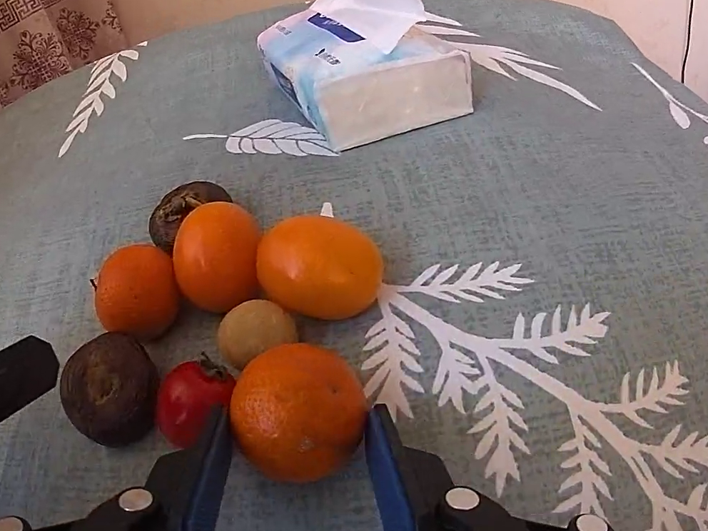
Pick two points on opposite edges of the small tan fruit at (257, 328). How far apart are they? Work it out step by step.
True span ≈ 2.6 cm
Edges: (218, 348), (288, 313)
Span in the image = √((288 − 218)² + (348 − 313)²) = 78 px
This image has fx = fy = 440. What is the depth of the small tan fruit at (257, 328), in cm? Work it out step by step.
Depth = focal length × true span / span in the image = 440 × 2.6 / 78 = 14.7 cm
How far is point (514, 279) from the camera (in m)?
0.155
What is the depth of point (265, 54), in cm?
26.2
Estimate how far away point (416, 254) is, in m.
0.171
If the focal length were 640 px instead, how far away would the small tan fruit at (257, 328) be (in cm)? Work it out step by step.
Depth = focal length × true span / span in the image = 640 × 2.6 / 78 = 21.3 cm
